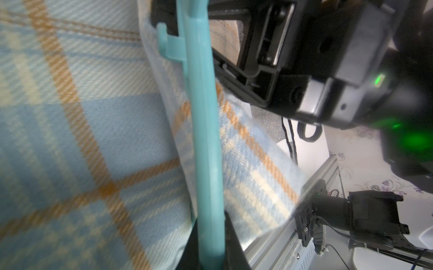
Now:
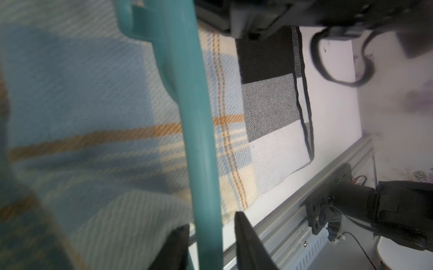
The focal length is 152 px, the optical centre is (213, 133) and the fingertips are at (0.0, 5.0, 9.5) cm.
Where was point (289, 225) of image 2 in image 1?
[283, 238]
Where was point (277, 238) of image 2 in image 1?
[274, 251]
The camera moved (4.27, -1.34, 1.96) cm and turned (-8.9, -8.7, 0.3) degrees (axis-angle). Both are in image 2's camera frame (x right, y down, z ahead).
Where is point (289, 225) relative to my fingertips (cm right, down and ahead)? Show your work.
In image 1: (283, 238)
Lens distortion: small
Corrected for the turn = (283, 238) rotated by (8.9, 8.7, -0.3) degrees = (306, 213)
Disparity in x = 306 - 289 = 17 px
Pixels from centre = 306 - 213 = 93 px
Depth = (focal length * move right - pixels from centre * move ahead) / disparity = (152 * 4.27 - 93 * 1.96) / 17 = (649.04 - 182.28) / 17 = 466.76 / 17 = 27.5 cm
Right of the camera ~ 13.8 cm
Down from the camera ~ 15.8 cm
Offset = (right, down, depth) - fingertips = (13.8, 15.8, 27.5) - (0.0, 5.0, 9.5) = (13.8, 10.8, 18.0) cm
Is that point where the fingertips would close? no
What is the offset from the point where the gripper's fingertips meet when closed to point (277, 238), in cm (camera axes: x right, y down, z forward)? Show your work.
In image 1: (274, 251)
Lens distortion: small, but non-square pixels can throw off triangulation
Depth by eye ~ 24.8 cm
Right of the camera ~ 10.4 cm
Down from the camera ~ 16.2 cm
Offset = (right, down, depth) - fingertips = (10.4, 16.2, 24.8) - (0.0, 5.0, 9.5) = (10.4, 11.2, 15.3) cm
Is that point where the fingertips would close? no
